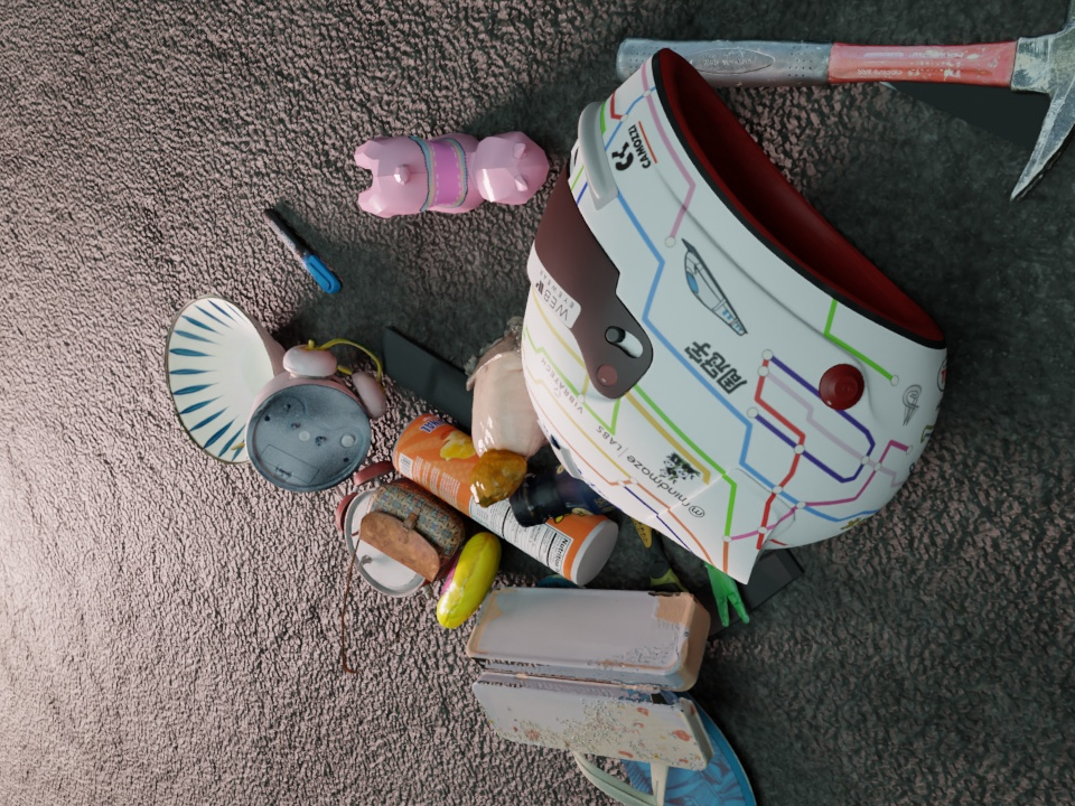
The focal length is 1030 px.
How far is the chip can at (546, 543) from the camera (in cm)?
91.4
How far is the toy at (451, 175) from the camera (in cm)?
84.9
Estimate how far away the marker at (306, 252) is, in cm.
103.3
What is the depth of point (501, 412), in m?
0.811
